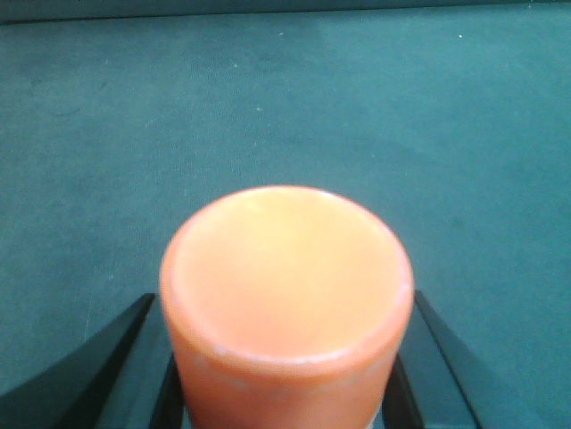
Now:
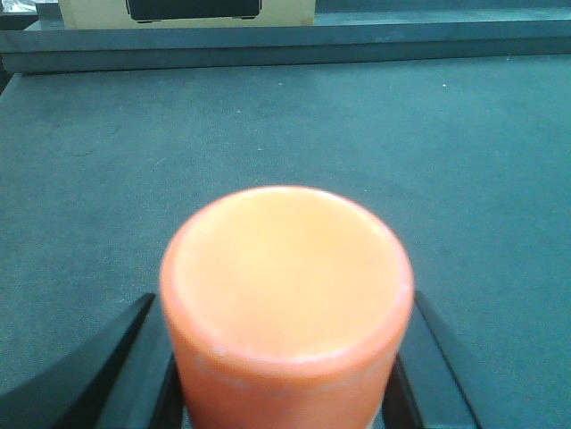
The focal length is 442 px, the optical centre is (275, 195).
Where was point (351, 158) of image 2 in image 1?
[358, 119]
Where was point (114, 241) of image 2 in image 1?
[102, 212]
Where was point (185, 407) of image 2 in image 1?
on the gripper
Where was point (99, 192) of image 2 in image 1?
[85, 157]
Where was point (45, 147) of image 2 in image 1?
[26, 105]
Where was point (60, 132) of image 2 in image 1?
[41, 89]
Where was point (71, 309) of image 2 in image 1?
[56, 287]
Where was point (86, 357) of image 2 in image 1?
on the gripper
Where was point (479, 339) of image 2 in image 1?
[493, 320]
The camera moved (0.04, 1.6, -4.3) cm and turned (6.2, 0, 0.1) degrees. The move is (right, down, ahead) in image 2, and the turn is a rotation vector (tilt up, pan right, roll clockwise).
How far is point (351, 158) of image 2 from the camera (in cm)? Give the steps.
Match in image 1: (358, 119)
Lens distortion: small
With the camera's turn undone = (358, 119) rotated by (-6.2, 0, -0.1) degrees = (357, 167)
Parallax in y = 167 - 158 = 9 px, too small to triangulate
Depth ≈ 66.3 cm
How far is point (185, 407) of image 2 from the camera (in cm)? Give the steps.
Match in image 1: it moves with the camera, so can't triangulate
Depth ≈ 9.8 cm
